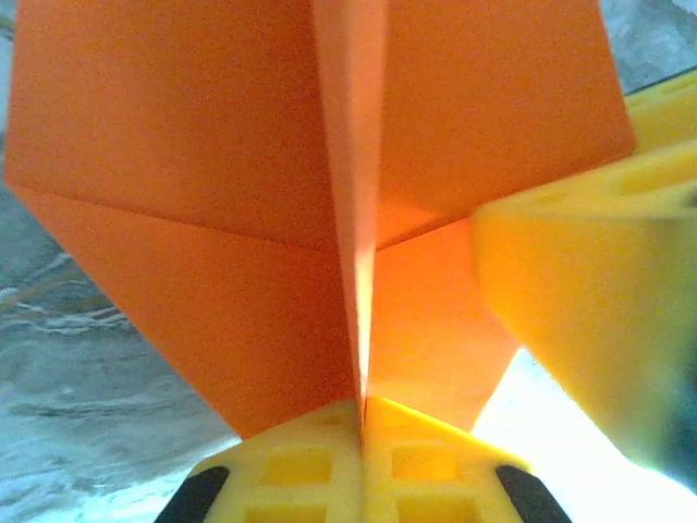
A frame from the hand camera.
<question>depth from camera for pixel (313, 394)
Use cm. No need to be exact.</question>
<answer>About 9cm from the camera.</answer>
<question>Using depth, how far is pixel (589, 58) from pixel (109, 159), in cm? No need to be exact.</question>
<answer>It's about 8cm.</answer>
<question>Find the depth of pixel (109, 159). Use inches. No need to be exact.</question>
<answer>Its depth is about 3in.</answer>
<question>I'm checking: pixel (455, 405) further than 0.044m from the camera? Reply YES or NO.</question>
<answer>YES.</answer>
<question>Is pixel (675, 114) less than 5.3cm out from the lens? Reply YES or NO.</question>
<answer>NO.</answer>
